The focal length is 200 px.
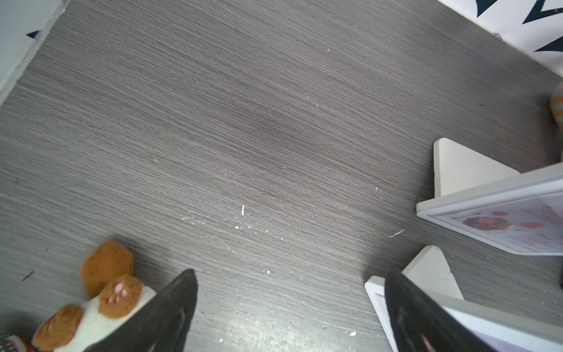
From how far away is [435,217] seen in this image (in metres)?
0.230

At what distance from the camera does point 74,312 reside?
146 millimetres

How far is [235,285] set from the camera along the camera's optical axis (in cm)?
19.9

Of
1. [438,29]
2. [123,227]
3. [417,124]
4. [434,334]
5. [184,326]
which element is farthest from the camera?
[438,29]

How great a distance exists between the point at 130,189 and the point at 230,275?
0.419 ft

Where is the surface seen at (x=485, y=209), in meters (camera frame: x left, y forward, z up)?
(-0.183, 0.181, -0.034)

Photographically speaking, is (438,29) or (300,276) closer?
(300,276)

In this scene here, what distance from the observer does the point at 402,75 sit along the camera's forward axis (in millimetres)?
270

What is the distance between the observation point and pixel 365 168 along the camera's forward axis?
24.1 cm

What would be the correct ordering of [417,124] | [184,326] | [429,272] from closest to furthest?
[184,326], [429,272], [417,124]

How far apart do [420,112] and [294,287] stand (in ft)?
0.866

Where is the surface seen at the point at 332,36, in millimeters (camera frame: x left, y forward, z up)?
(-60, 258, 163)

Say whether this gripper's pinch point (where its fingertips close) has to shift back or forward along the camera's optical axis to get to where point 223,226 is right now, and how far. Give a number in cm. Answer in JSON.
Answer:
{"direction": "forward", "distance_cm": 10.9}

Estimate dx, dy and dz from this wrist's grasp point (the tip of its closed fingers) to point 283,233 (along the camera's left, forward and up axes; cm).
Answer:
(0.4, 11.9, -1.4)

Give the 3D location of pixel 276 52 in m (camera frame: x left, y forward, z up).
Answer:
(0.012, 0.241, 0.134)

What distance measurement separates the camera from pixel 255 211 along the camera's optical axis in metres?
0.212

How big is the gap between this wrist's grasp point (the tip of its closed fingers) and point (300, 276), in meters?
0.130

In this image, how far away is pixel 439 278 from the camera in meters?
0.228

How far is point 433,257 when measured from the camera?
0.232 m

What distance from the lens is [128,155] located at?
0.197 metres

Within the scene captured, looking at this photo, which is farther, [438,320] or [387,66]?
[387,66]

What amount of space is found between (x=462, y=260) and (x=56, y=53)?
1.662 ft

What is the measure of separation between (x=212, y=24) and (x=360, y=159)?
231mm

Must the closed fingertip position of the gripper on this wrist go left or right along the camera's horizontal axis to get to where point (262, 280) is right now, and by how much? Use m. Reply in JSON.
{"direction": "left", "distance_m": 0.025}

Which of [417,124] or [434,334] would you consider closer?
[434,334]

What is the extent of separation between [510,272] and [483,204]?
6.93 inches

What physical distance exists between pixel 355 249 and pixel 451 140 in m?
0.189
